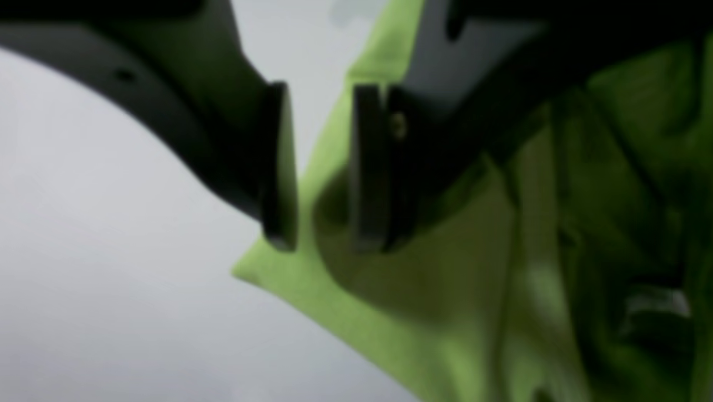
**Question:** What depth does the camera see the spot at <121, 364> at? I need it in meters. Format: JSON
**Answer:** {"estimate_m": 0.193}

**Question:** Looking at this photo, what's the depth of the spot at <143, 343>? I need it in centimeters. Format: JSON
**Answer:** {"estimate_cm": 19.3}

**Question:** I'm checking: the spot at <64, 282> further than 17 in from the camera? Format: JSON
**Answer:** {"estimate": false}

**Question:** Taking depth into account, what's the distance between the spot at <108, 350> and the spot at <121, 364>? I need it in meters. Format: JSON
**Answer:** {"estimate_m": 0.010}

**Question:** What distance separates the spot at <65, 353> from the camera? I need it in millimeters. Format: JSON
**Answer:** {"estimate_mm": 192}

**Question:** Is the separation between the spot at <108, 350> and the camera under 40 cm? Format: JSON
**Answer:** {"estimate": true}

